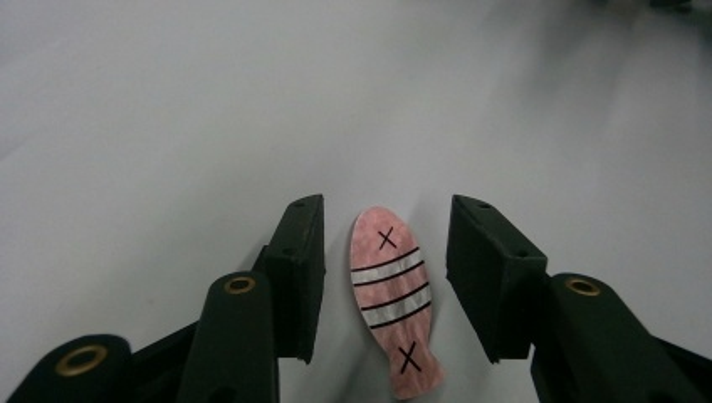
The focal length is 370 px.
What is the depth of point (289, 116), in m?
0.15
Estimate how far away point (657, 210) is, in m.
0.14
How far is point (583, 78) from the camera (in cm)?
18.2
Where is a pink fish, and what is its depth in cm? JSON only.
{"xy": [388, 276], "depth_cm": 11.2}
